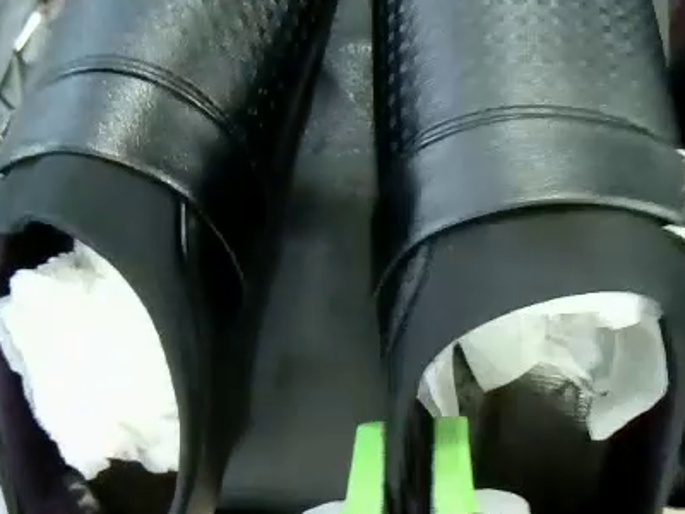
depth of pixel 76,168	12.8 centimeters
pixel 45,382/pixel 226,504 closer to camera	Pixel 45,382
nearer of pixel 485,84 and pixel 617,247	Pixel 617,247
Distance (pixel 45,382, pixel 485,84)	13.6 centimeters
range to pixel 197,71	14.7 centimeters
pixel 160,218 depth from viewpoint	13.1 centimeters
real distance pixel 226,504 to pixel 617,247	18.7 centimeters
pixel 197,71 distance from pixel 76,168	3.9 centimeters
